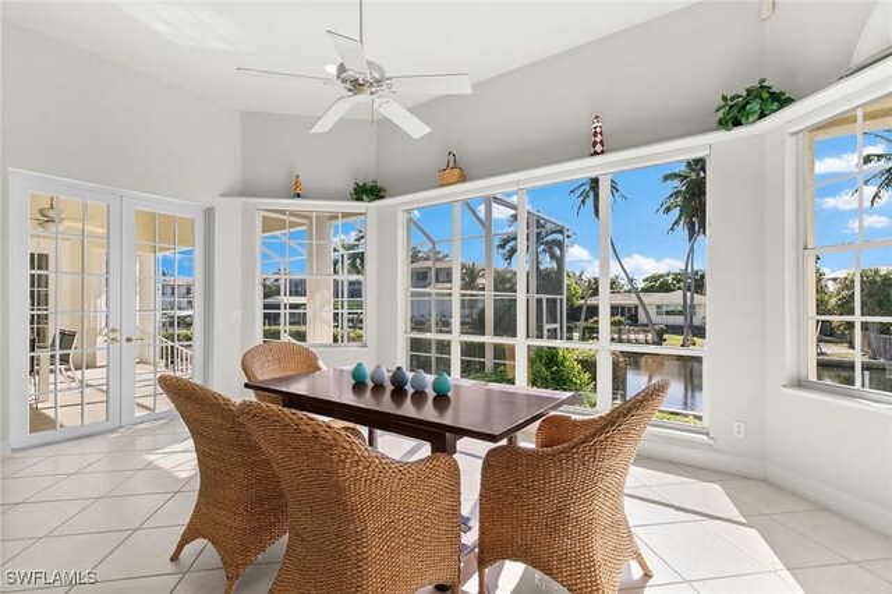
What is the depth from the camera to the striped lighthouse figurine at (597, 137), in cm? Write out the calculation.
Opposite edges: (597, 114), (597, 155)
True size parallel to the image plane ≈ 33.0 cm
Apparent size = 155 − 114 = 41 px
Focal length ≈ 420 px
Distance = focal length × true size ÷ apparent size = 420 × 33.0 ÷ 41 = 338.0 cm
